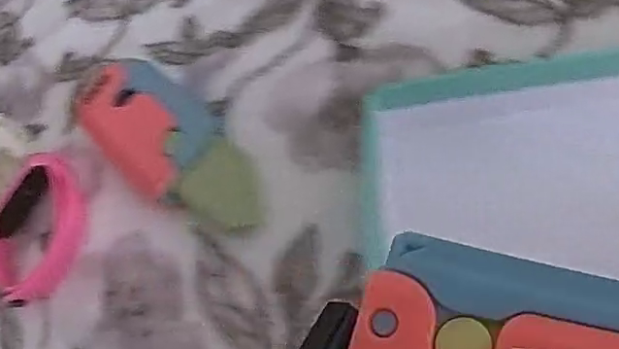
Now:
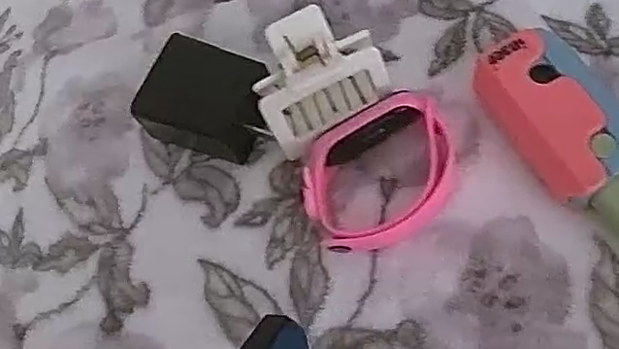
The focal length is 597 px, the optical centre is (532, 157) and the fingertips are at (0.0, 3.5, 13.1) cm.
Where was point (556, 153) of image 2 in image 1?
[138, 164]
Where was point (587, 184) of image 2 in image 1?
[158, 183]
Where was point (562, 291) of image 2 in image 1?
[176, 288]
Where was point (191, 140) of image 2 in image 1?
out of view
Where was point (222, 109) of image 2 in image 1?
out of view
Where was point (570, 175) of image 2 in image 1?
[148, 180]
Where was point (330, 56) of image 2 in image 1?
out of view
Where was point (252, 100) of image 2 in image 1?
out of view
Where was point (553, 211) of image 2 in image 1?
[160, 217]
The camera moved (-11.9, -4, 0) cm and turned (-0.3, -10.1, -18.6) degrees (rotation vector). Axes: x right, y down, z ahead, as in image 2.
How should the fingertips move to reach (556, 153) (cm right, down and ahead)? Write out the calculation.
Same point in image 1: (138, 164)
Lens distortion: too large to triangulate
Depth by eye ≈ 21.6 cm
Right of the camera = (x - centre x) * depth / focal length = (556 - 532) * 21.6 / 597 = 0.9 cm
Down from the camera = (y - centre y) * depth / focal length = (153 - 157) * 21.6 / 597 = -0.1 cm
From the fingertips = (right, down, depth) - fingertips = (0.9, -0.1, 21.6) - (0.0, 3.5, 13.1) = (0.9, -3.6, 8.5) cm
Between the fingers? no
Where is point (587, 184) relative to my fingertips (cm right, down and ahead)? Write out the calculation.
Same point in image 1: (158, 183)
Lens distortion: too large to triangulate
Depth by eye ≈ 21.1 cm
Right of the camera = (x - centre x) * depth / focal length = (587 - 532) * 21.1 / 597 = 1.9 cm
Down from the camera = (y - centre y) * depth / focal length = (184 - 157) * 21.1 / 597 = 1.0 cm
From the fingertips = (right, down, depth) - fingertips = (1.9, 1.0, 21.1) - (0.0, 3.5, 13.1) = (1.9, -2.5, 8.0) cm
Between the fingers? no
